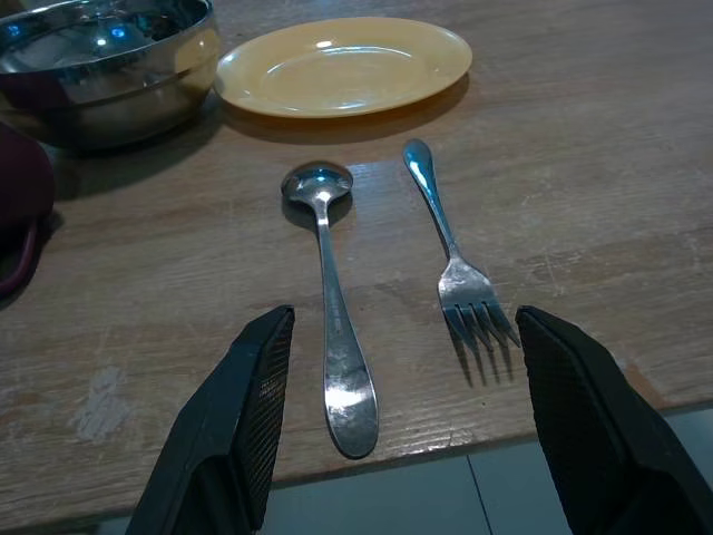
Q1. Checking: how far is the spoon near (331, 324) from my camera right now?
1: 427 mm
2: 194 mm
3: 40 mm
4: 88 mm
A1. 2

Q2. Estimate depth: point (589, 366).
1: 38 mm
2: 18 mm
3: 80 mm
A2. 3

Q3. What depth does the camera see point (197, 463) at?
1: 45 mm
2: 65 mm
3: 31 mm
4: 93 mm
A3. 2

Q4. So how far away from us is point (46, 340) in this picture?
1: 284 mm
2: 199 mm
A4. 2

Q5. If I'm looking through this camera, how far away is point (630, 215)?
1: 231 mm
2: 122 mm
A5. 1

